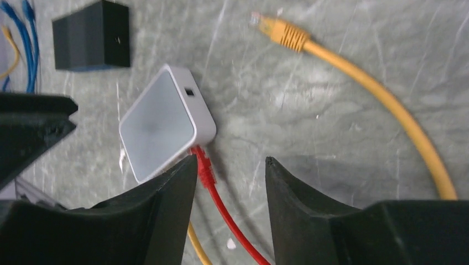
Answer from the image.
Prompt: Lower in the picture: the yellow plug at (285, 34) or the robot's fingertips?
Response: The robot's fingertips

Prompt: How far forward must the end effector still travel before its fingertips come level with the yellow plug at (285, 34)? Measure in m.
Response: 0.06m

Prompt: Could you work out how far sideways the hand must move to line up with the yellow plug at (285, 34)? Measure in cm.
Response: Right by 3cm

